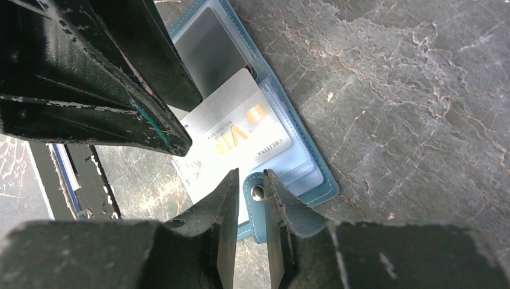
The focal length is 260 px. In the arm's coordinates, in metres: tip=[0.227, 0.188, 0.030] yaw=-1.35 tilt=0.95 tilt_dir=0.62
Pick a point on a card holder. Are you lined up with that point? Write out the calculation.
Card holder: pixel (213, 60)
Going straight down, the gripper lands at: (258, 172)
Gap right in the picture ≈ -0.044 m
Gap up in the picture ≈ 0.075 m
Picture right, in the arm's axes = (cos(yaw), sin(yaw)) = (cos(-1.35), sin(-1.35)) = (0.219, -0.976)
Picture up, in the arm's axes = (-sin(yaw), cos(yaw)) = (0.976, 0.219)
Move = gap right × picture right + gap up × picture up = -0.044 × (0.219, -0.976) + 0.075 × (0.976, 0.219) = (0.064, 0.059) m
Target = tip + move = (0.227, 0.188) + (0.064, 0.059) = (0.291, 0.247) m
Distance to move = √(0.064² + 0.059²) = 0.087 m
Lined up (within 0.02 m)? 0.087 ≥ 0.02, so no
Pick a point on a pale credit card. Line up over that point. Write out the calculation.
Pale credit card: pixel (233, 124)
Going straight down, the gripper lands at: (258, 172)
Gap right in the picture ≈ -0.019 m
Gap up in the picture ≈ 0.029 m
Picture right, in the arm's axes = (cos(yaw), sin(yaw)) = (cos(-1.35), sin(-1.35)) = (0.219, -0.976)
Picture up, in the arm's axes = (-sin(yaw), cos(yaw)) = (0.976, 0.219)
Move = gap right × picture right + gap up × picture up = -0.019 × (0.219, -0.976) + 0.029 × (0.976, 0.219) = (0.024, 0.025) m
Target = tip + move = (0.227, 0.188) + (0.024, 0.025) = (0.251, 0.213) m
Distance to move = √(0.024² + 0.025²) = 0.035 m
Lined up before the move (within 0.02 m)? 0.035 ≥ 0.02, so no
